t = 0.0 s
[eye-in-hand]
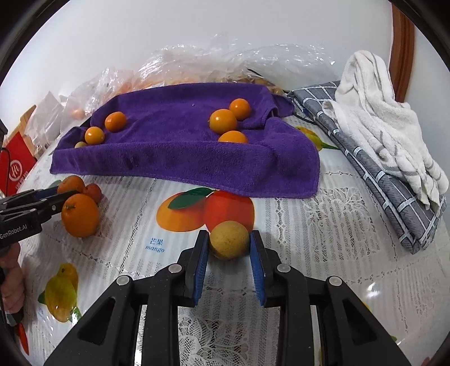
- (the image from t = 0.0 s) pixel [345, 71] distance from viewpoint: 222 millimeters.
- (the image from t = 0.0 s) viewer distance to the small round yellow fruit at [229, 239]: 104 millimeters.
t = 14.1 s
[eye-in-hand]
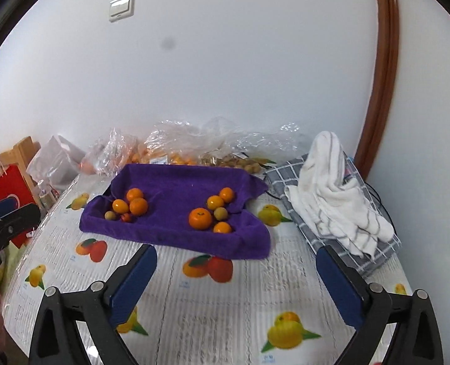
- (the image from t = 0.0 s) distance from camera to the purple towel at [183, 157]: 151 millimeters.
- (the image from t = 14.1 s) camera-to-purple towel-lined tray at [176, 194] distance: 436 millimeters.
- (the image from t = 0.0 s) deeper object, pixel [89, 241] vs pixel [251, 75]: Pixel [251, 75].
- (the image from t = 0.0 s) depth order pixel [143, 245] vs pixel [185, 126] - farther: Pixel [185, 126].
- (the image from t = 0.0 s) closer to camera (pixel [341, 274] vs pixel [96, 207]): Pixel [341, 274].
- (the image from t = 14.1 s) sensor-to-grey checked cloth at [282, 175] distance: 441 millimeters.
